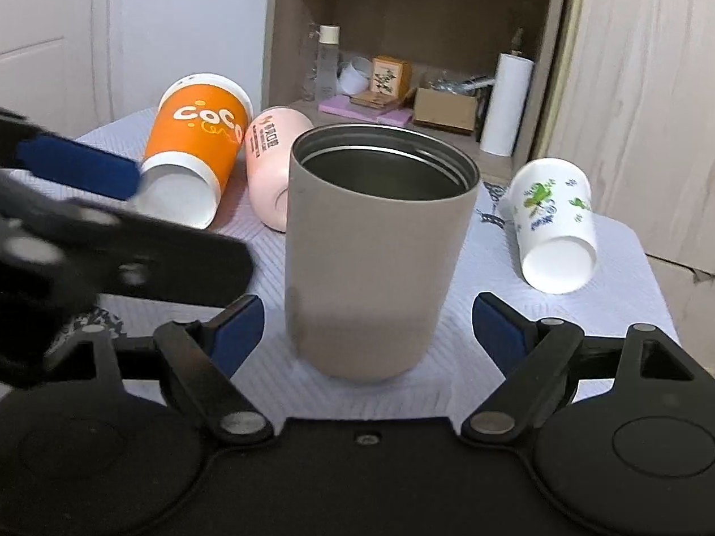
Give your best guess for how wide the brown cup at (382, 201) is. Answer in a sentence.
My estimate is 6.7 cm.
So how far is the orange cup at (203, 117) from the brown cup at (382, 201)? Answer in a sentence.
That's roughly 20.3 cm.
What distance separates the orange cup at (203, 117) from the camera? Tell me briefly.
Close to 28.1 cm.
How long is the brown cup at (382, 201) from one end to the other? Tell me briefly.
11.4 cm, roughly.
